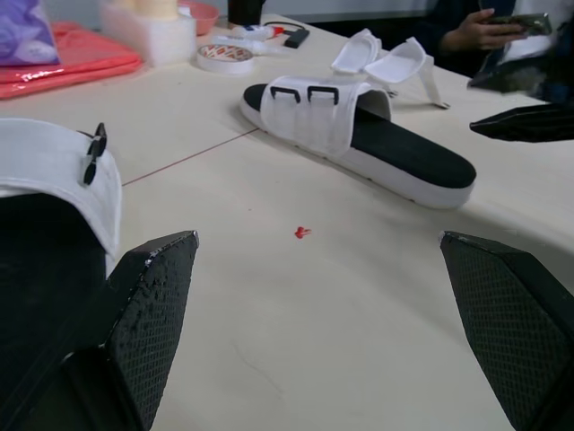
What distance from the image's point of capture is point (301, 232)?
0.258 m

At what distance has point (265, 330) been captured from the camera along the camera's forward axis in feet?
0.626

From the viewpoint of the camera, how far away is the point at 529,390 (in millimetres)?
65

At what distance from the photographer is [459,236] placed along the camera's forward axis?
0.095m

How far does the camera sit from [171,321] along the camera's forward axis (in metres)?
0.080

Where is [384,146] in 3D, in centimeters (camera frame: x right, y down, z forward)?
(8.7, -6.4, 33.4)

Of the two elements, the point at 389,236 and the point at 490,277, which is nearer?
the point at 490,277

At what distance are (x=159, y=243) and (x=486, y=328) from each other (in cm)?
7.7

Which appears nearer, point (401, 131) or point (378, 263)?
point (378, 263)

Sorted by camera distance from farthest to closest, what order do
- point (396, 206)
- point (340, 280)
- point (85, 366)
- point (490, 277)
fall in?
1. point (396, 206)
2. point (340, 280)
3. point (490, 277)
4. point (85, 366)

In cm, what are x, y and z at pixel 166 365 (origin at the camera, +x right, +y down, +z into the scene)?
(-2.7, 3.2, 7.6)

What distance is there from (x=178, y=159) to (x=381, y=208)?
0.181 metres

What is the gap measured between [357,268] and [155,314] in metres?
0.182

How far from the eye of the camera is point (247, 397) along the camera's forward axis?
162mm

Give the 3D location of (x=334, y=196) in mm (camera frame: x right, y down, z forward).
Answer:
(36, -16, 300)

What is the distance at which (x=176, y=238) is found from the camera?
89 millimetres

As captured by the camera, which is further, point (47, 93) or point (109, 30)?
point (109, 30)

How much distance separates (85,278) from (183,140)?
18.7 cm

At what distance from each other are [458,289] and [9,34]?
1.587ft

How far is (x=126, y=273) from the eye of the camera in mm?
68

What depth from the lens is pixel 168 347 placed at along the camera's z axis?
0.078 meters

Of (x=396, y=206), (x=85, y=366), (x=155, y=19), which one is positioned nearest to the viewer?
(x=85, y=366)

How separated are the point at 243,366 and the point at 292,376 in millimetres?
25
